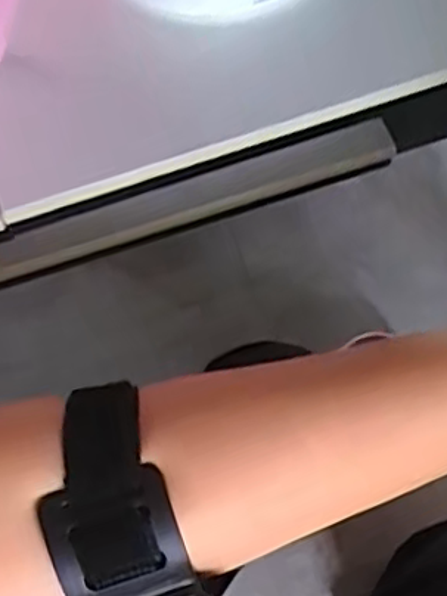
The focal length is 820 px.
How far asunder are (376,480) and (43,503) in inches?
3.83

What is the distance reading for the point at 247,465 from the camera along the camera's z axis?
0.741 ft

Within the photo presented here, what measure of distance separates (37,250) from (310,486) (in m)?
0.140

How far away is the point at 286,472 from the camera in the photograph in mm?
229

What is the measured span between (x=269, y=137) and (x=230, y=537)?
141mm

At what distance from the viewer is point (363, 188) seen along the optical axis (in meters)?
1.132

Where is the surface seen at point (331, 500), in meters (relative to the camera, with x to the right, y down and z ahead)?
(0.032, 0.061, 0.239)

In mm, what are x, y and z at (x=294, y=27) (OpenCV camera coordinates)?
(28, -102, 337)

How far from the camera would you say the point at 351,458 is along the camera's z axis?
0.230 metres

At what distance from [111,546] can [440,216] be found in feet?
3.431

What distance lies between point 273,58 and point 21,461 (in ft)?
0.644

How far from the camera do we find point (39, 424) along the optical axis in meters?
0.230

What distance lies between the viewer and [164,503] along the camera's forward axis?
22.5 cm

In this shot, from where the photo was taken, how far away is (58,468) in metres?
0.225

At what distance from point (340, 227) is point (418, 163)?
13.7 centimetres

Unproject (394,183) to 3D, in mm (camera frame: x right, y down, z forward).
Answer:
(231, -149, 1131)

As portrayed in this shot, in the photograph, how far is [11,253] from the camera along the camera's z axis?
30.7 centimetres

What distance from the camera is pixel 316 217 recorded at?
114.5cm
